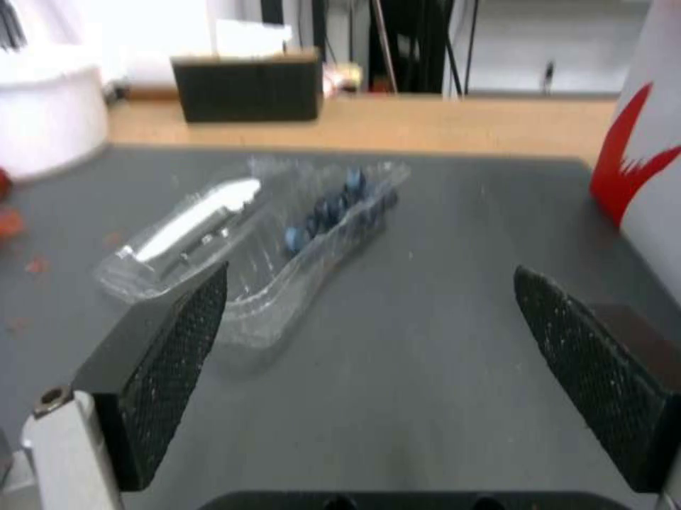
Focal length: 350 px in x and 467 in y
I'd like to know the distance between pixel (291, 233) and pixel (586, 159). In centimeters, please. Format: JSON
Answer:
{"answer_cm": 40.0}
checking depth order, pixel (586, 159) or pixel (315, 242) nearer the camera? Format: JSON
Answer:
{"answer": "pixel (315, 242)"}
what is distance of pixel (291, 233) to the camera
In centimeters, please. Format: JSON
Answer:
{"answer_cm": 29.5}
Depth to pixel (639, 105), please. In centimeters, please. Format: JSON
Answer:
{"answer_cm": 28.5}
